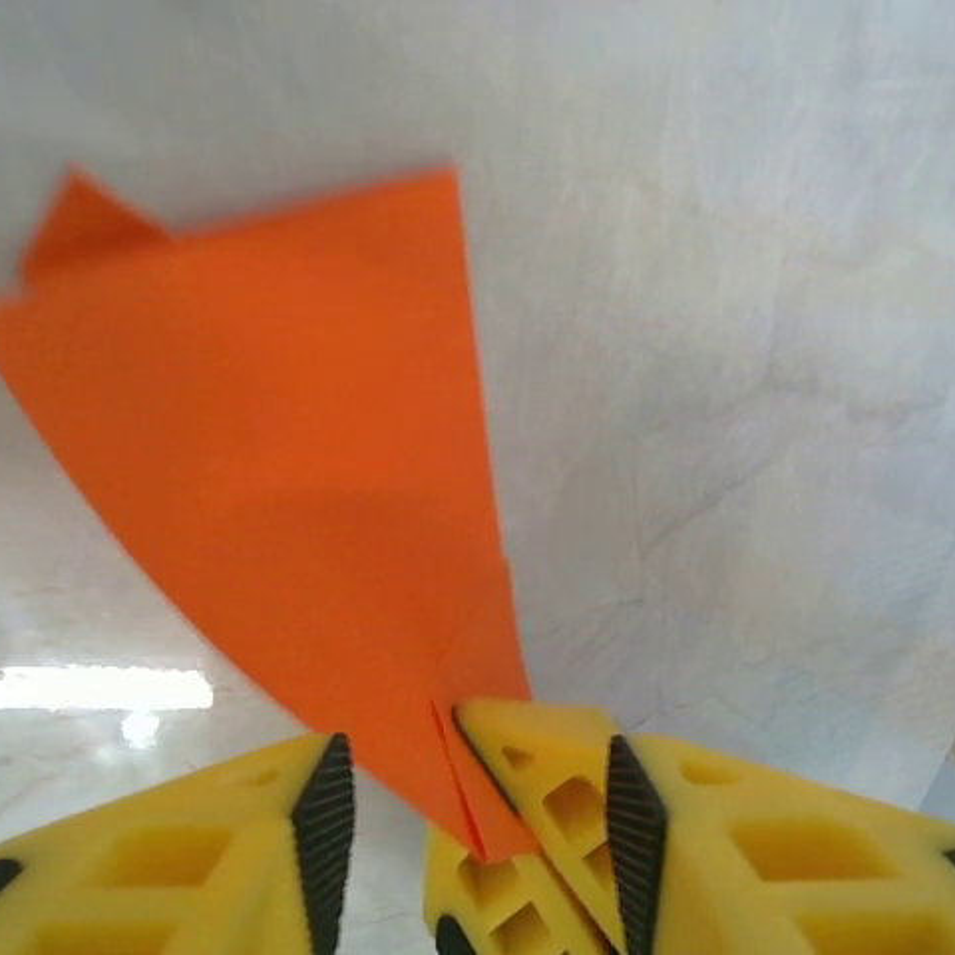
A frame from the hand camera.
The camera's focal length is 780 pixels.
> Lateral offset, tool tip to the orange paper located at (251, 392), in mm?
left: 40mm
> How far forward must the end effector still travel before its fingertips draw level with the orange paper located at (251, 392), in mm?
65mm
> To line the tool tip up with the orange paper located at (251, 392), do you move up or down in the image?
up
